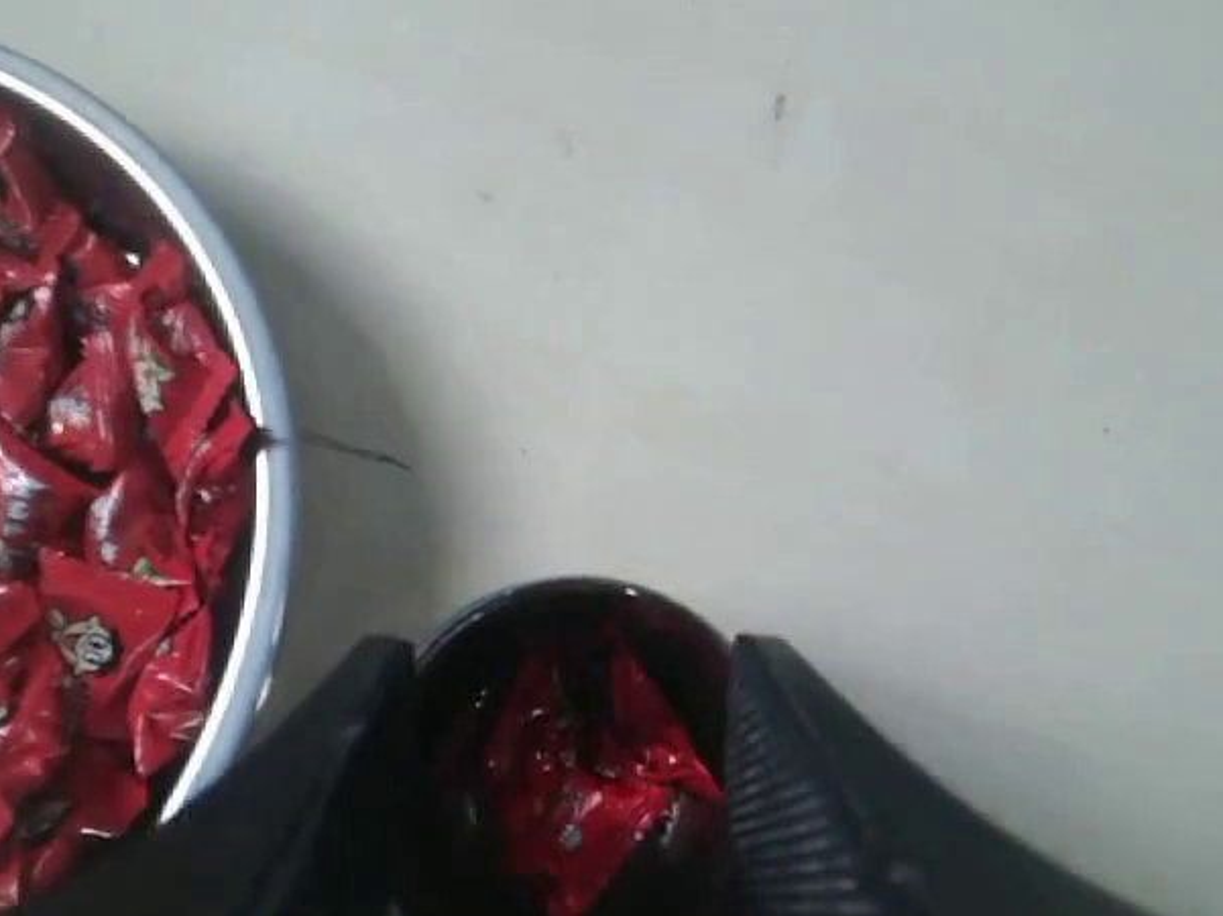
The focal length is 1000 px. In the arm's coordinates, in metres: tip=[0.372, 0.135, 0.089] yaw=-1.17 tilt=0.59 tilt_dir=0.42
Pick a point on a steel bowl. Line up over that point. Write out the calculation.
Steel bowl: pixel (114, 172)
Spot straight below the gripper: (572, 695)
Offset right in the picture ≈ -0.103 m
Offset up in the picture ≈ 0.110 m
Picture right, in the arm's axes = (cos(yaw), sin(yaw)) = (cos(-1.17), sin(-1.17)) = (0.390, -0.921)
Picture up, in the arm's axes = (-sin(yaw), cos(yaw)) = (0.921, 0.390)
Move = offset right × picture right + offset up × picture up = -0.103 × (0.390, -0.921) + 0.110 × (0.921, 0.390) = (0.061, 0.138) m
Target = tip + move = (0.372, 0.135) + (0.061, 0.138) = (0.433, 0.273) m
Length of the move = √(0.061² + 0.138²) = 0.151 m
Already lined up (within 0.02 m)? 0.151 ≥ 0.02, so no
